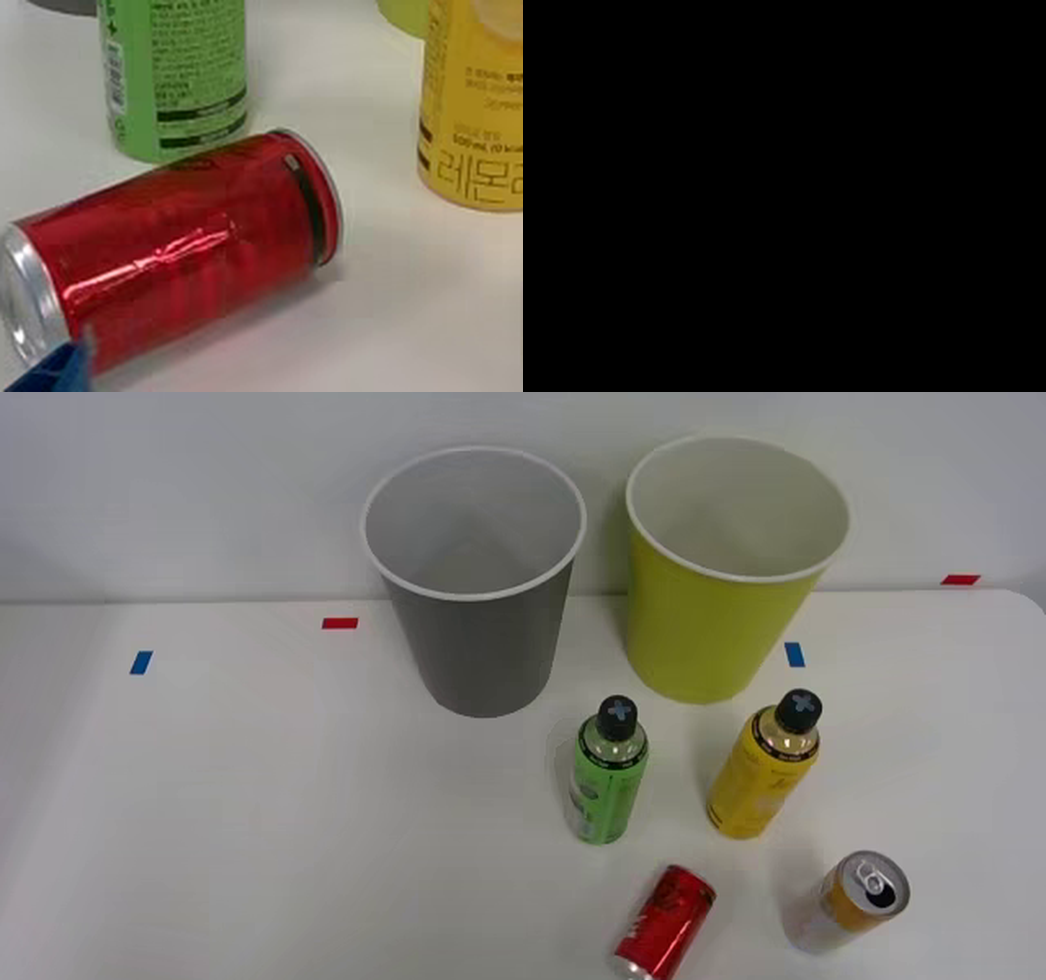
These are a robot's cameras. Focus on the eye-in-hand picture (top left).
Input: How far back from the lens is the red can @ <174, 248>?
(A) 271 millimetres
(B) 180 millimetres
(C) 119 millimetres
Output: (A)
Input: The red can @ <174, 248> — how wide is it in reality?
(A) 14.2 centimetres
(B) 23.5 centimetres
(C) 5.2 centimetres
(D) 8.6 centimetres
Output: (C)
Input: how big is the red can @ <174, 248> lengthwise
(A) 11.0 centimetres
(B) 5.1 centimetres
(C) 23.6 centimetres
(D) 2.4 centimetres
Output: (A)
